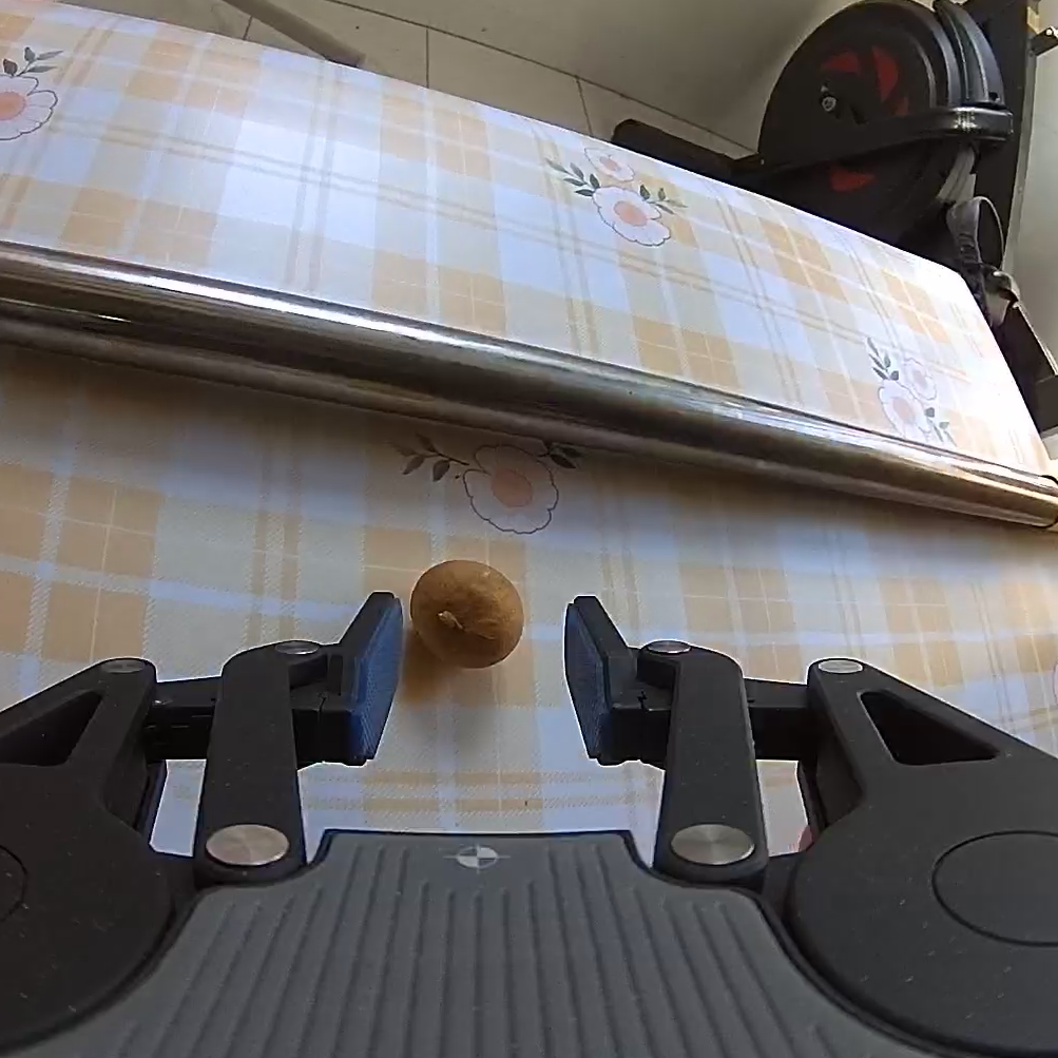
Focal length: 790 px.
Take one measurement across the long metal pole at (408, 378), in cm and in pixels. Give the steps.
True size ≈ 2.7 cm
Opposite edges: (402, 415), (419, 322)
Apparent size = √((419 − 402)² + (415 − 322)²) = 95 px
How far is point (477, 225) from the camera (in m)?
0.301
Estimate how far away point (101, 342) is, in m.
0.193
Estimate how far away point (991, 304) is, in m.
0.701
